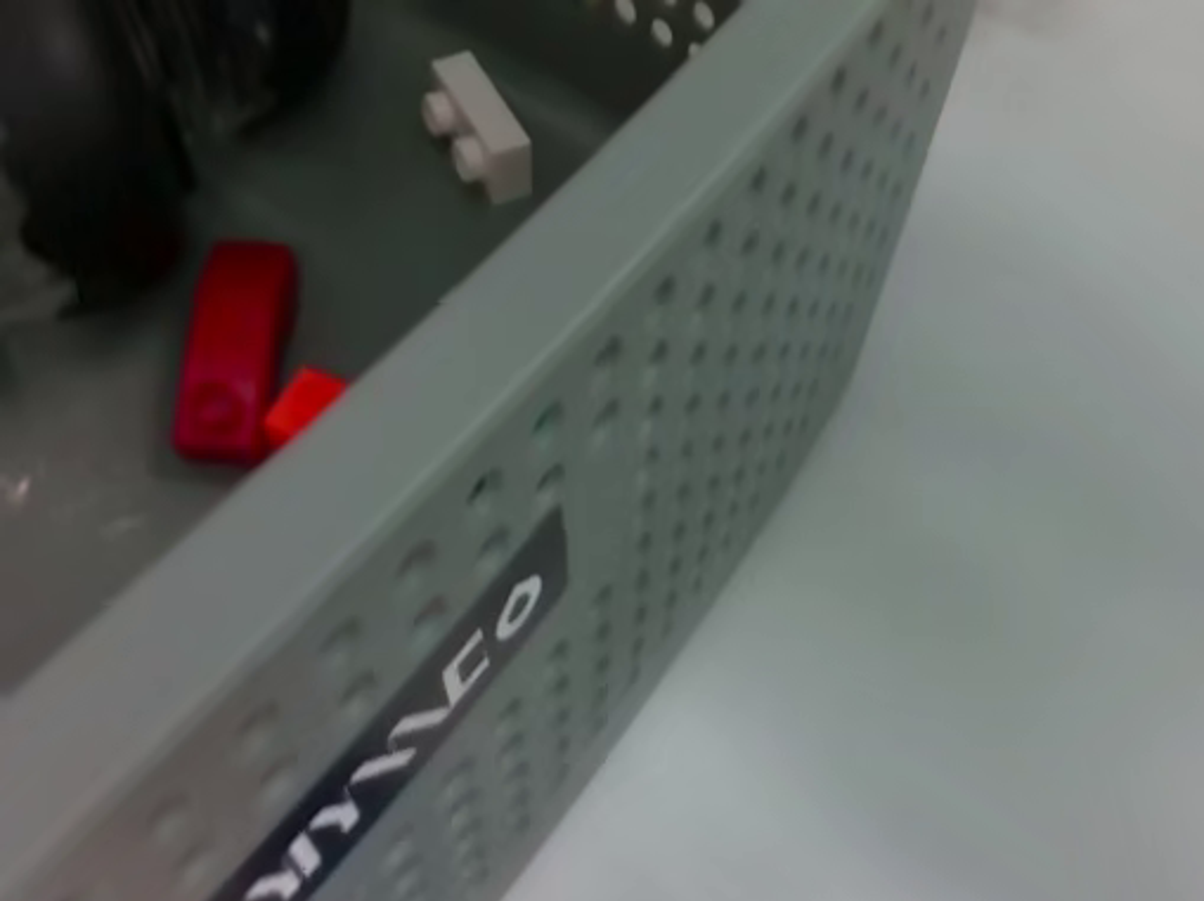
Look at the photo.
The white brick at column 478, row 131, length end to end? Use centimeters. Number only. 3.5
Let's figure out how wide the white brick at column 478, row 131 is. Use centimeters. Number only. 1.6
What depth does the camera see the white brick at column 478, row 131 at? Use centimeters. Number only. 31.4
